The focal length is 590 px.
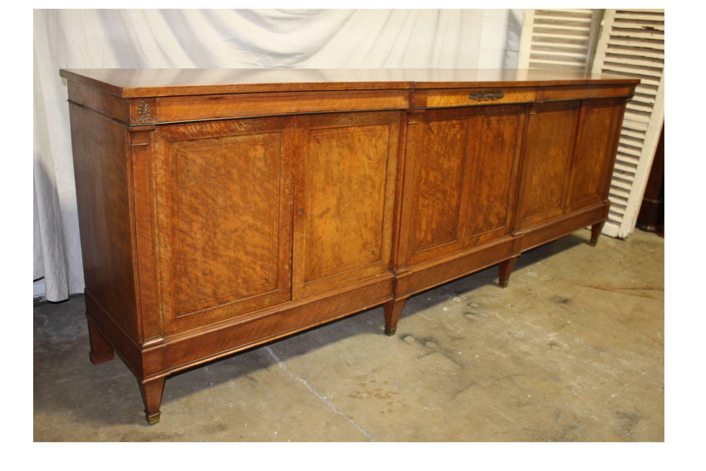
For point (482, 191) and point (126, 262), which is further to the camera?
point (482, 191)

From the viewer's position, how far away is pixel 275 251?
2365 mm

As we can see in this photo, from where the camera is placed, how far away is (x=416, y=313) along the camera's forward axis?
10.5ft

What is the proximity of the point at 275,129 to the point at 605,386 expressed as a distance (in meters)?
1.84

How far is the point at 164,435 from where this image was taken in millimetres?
2162

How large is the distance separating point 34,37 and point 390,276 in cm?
194

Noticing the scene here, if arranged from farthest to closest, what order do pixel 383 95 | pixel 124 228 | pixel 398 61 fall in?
pixel 398 61 > pixel 383 95 > pixel 124 228

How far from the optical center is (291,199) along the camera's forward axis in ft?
7.67

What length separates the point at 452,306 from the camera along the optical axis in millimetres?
3275

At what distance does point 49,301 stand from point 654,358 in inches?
121

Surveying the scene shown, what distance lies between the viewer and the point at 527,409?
95.6 inches

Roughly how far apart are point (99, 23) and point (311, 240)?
145 cm

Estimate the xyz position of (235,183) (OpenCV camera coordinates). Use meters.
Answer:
(-0.43, -0.19, 2.15)

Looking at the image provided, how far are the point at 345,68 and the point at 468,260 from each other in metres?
1.32

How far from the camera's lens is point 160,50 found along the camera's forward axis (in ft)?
9.50

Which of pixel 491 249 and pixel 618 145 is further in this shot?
pixel 618 145

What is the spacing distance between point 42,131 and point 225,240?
1.20 m

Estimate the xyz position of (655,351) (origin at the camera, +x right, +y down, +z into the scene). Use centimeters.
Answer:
(152, 58, 294)

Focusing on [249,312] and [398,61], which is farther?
[398,61]

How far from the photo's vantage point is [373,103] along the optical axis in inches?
96.4

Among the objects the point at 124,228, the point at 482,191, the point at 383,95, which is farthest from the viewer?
the point at 482,191

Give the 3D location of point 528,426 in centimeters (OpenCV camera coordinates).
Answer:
(70, 76, 232)

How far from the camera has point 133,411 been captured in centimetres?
227
